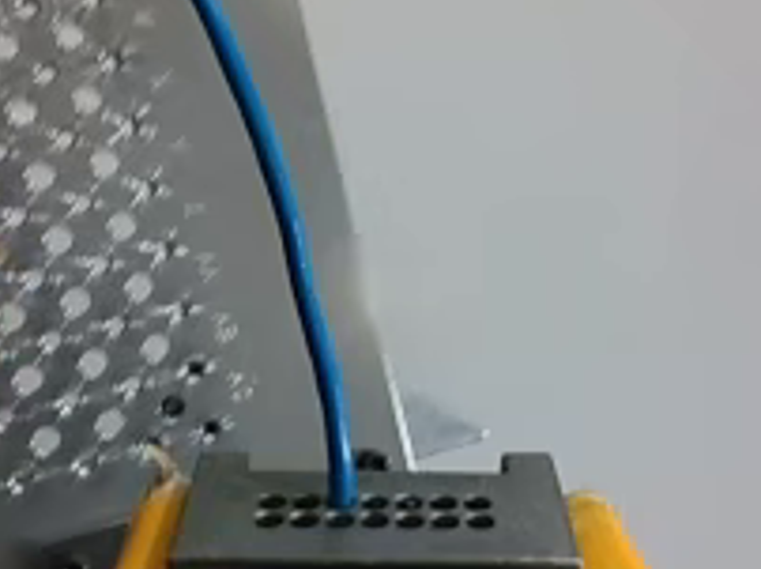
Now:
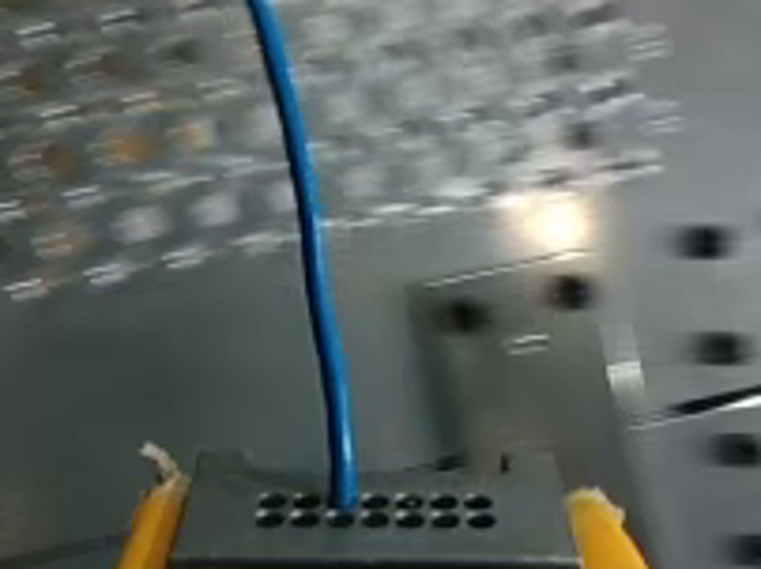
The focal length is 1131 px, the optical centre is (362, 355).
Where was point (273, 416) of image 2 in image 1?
out of view
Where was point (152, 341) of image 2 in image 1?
out of view
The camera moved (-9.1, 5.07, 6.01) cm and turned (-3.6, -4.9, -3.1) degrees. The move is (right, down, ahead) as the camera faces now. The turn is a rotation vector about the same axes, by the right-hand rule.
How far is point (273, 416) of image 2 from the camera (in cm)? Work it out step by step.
Same point in image 1: out of view, so can't triangulate
Depth ≈ 29.9 cm
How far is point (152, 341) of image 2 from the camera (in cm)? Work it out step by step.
Same point in image 1: out of view, so can't triangulate
Depth ≈ 29.2 cm
